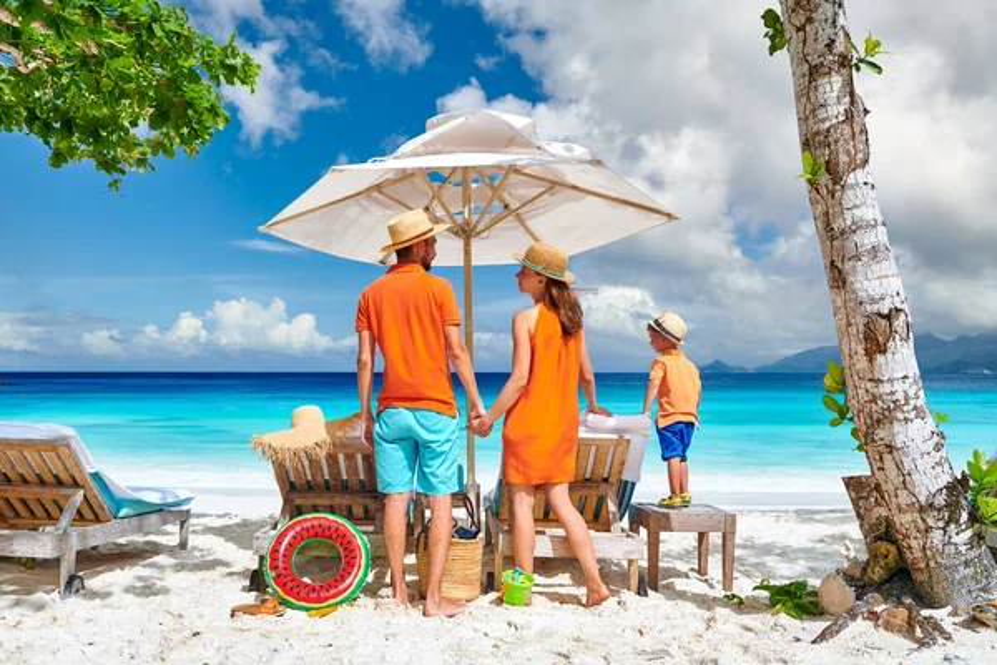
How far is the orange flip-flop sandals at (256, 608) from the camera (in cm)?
364.7
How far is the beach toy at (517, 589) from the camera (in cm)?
373.2
